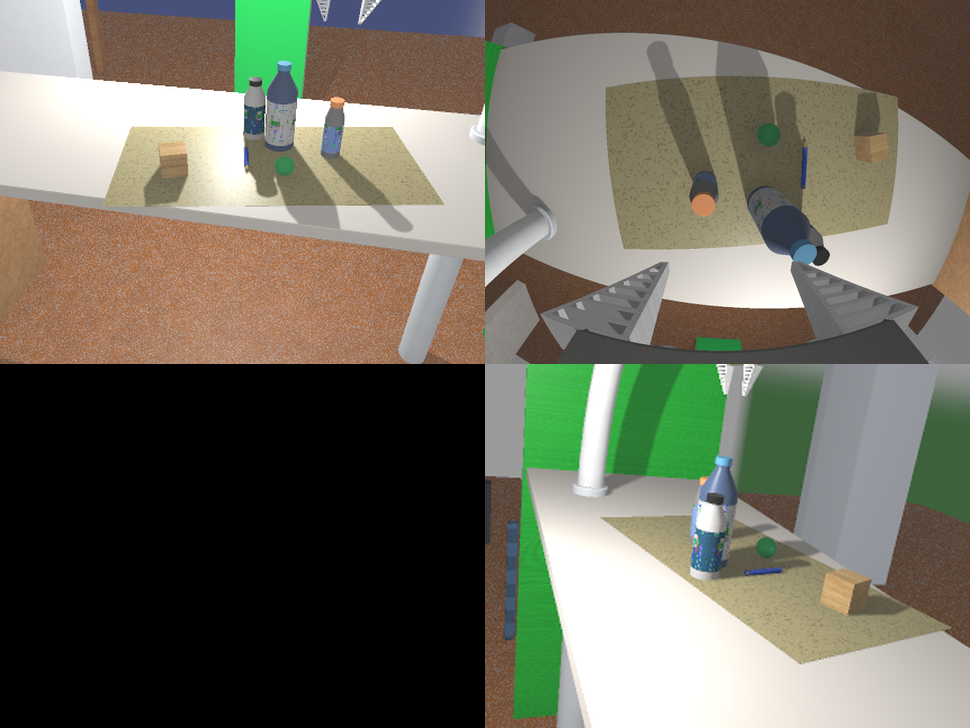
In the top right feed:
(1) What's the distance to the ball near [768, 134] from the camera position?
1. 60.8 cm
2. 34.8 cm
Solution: 2. 34.8 cm
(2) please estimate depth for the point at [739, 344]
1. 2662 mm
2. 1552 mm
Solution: 2. 1552 mm
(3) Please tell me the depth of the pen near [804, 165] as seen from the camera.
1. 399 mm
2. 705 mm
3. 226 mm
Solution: 1. 399 mm
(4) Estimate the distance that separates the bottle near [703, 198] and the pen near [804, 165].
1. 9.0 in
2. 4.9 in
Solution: 1. 9.0 in
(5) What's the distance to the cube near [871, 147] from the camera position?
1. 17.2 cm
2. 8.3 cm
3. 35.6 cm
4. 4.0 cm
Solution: 3. 35.6 cm
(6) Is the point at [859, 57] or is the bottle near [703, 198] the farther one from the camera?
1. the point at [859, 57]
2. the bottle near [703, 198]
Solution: 1. the point at [859, 57]
